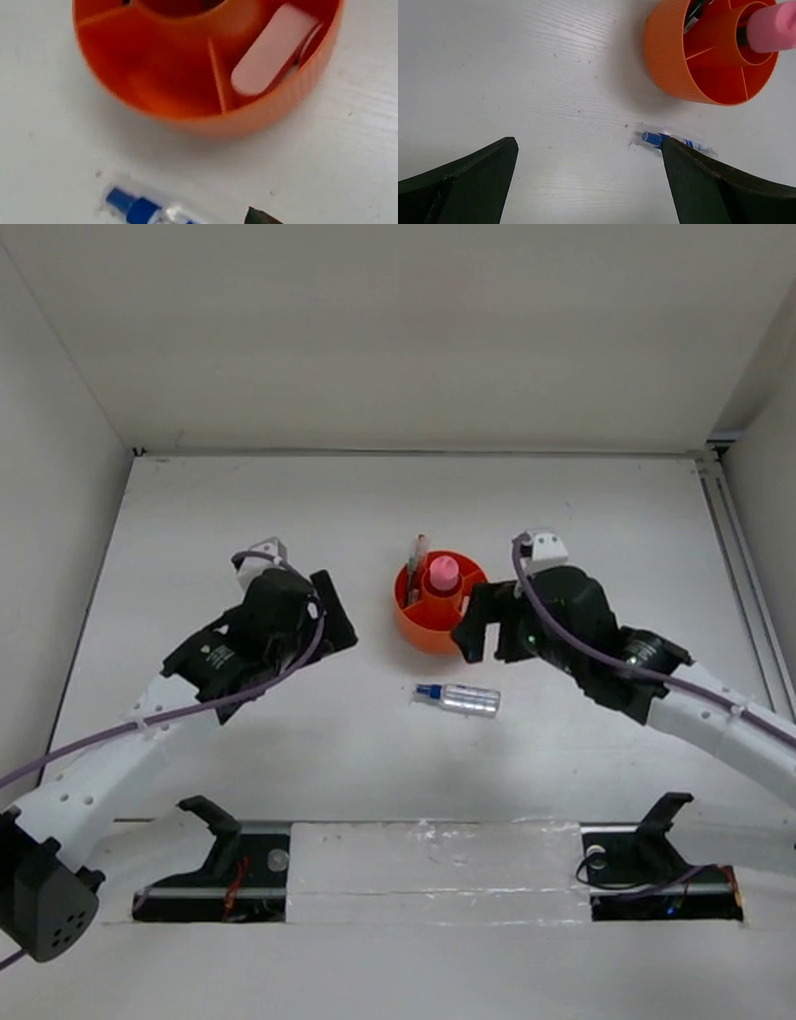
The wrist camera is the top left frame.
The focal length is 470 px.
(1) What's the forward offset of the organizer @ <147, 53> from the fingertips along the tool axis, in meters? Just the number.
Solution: 0.169
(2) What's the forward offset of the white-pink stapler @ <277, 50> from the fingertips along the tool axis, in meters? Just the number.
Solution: 0.130
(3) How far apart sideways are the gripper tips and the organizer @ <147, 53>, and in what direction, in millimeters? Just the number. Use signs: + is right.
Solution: +13
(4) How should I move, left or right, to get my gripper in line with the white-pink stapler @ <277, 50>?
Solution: right
